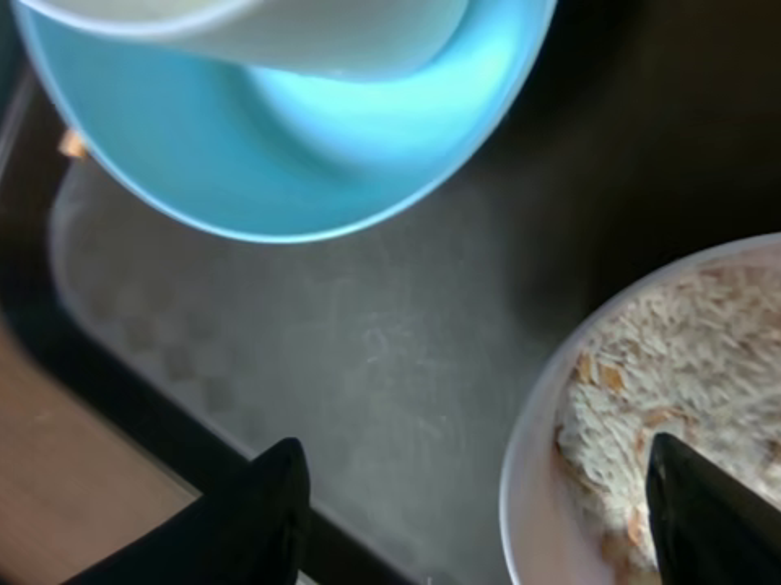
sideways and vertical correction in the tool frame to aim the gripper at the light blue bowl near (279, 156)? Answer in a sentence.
Move 2.1 in left and 1.7 in up.
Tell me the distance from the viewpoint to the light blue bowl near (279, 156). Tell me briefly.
Roughly 5.8 in.
